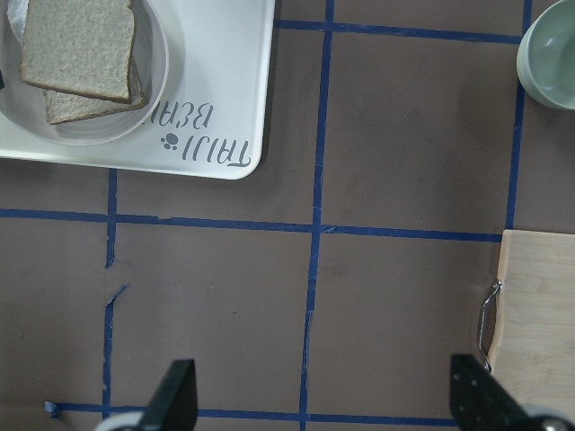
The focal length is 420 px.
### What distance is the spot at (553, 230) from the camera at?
51.2 cm.

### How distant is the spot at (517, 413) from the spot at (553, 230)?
48.2 cm.

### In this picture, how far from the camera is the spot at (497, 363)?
50.9 cm.

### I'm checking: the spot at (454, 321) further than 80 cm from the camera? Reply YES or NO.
NO.

